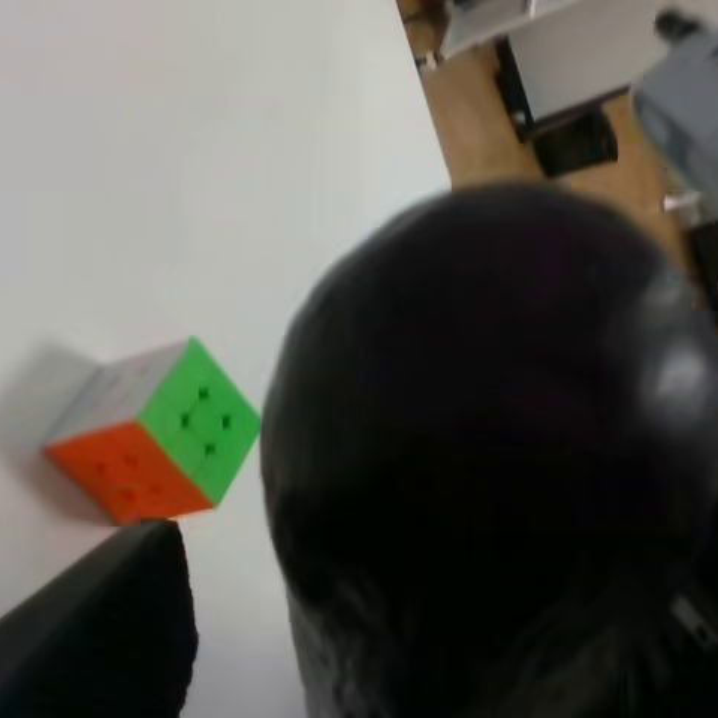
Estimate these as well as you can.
Query: what is distance of the cube to the camera
Give it in centimeters. Format: JSON
Result: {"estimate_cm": 36.2}
Query: What direction, left or right, puts the gripper in line with the cube? Format: JSON
Result: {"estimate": "left"}
